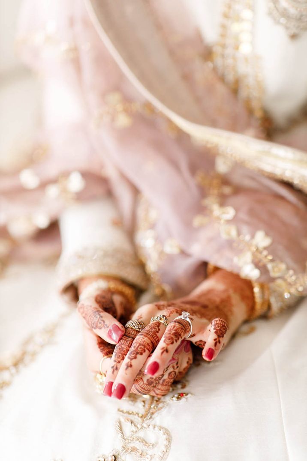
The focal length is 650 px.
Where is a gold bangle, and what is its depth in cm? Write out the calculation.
Location: (260, 299)
Opposite edges: (257, 318), (262, 283)
Span in the image = √((262 - 257)² + (318 - 283)²) = 35 px
Real span ≈ 4.1 cm
Distance = focal length · real span / span in the image = 650 · 4.1 / 35 = 76.1 cm
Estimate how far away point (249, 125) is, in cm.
84.6
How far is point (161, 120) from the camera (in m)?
0.848
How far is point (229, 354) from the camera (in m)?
0.712
